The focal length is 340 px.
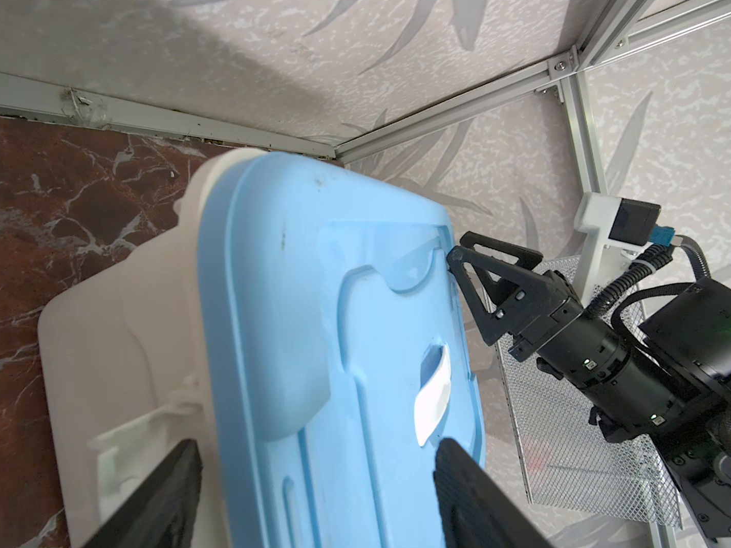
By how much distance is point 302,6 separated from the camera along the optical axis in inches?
9.72

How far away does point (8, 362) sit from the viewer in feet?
0.528

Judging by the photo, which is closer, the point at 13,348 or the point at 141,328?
the point at 141,328

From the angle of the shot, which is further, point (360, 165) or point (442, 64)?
point (360, 165)

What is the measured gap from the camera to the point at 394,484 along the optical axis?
15.4cm

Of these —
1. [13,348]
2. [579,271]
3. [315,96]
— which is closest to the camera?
[13,348]

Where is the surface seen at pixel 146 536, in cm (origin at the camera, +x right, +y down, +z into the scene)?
(-4.3, 4.8, 6.3)

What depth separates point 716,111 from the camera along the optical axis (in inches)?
20.50

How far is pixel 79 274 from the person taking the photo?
0.198 metres

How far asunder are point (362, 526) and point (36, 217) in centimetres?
23.4

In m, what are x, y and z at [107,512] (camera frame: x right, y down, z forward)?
(-0.060, 0.051, 0.073)

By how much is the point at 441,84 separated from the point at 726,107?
364 millimetres

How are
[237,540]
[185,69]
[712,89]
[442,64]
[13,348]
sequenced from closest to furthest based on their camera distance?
[237,540] → [13,348] → [185,69] → [442,64] → [712,89]

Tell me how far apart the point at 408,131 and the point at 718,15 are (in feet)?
1.276

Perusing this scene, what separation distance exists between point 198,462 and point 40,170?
0.699 ft

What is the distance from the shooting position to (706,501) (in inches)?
11.68

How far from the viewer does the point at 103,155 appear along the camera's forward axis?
222 mm

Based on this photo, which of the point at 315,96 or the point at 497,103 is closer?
the point at 315,96

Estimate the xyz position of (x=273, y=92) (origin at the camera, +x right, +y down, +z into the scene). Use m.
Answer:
(-0.104, -0.187, 0.363)

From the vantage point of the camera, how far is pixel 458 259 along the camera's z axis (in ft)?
1.026

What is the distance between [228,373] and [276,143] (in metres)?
0.444

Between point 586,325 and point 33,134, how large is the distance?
1.379ft

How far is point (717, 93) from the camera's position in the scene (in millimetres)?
516
